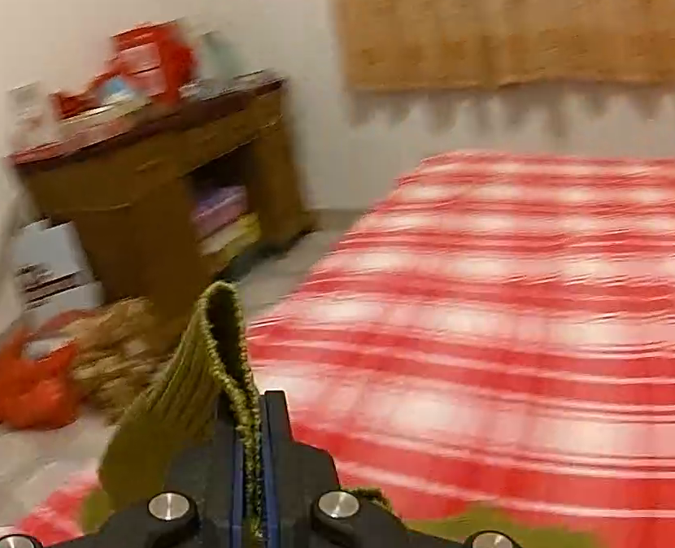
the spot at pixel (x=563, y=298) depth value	2.0 ft.
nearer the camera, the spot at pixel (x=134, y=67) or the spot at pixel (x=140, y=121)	The spot at pixel (x=140, y=121).
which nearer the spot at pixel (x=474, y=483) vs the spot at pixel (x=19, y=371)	The spot at pixel (x=474, y=483).
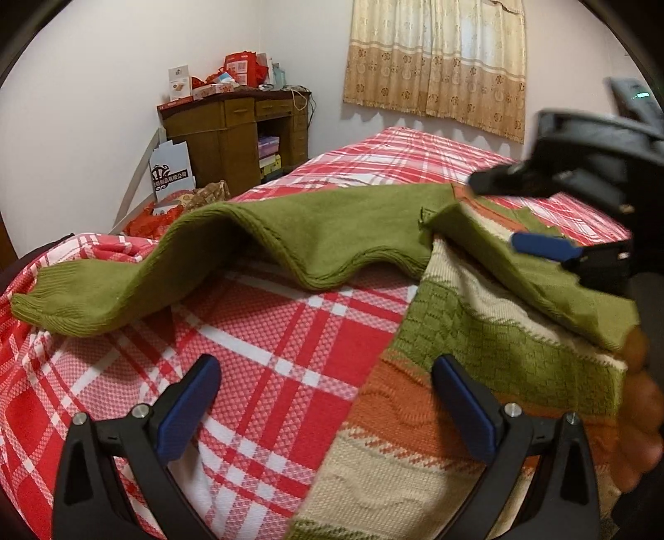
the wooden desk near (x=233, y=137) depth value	4.1 ft.
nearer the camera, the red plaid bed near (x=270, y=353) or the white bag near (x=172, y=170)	The red plaid bed.
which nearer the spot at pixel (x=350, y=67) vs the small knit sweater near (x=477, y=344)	The small knit sweater near (x=477, y=344).
